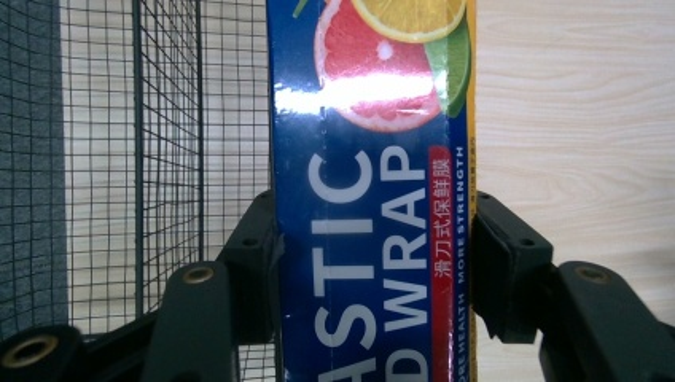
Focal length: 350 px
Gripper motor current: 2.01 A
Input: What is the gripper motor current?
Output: 2.01 A
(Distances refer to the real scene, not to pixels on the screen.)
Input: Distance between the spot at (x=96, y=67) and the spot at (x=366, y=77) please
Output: 32.6 centimeters
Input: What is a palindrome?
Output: A palindrome is a word or phrase that reads the same forwards and backwards.
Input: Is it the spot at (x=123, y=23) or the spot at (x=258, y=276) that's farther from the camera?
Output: the spot at (x=123, y=23)
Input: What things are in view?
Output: A plastic wrap box, black gripper jaws, a wire mesh basket, a pale wood-grain surface
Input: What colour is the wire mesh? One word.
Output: Black
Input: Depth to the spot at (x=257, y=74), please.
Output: 32.3 centimeters
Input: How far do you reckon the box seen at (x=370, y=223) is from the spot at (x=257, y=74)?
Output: 28.2 centimeters
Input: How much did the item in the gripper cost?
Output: Can't tell from the photo
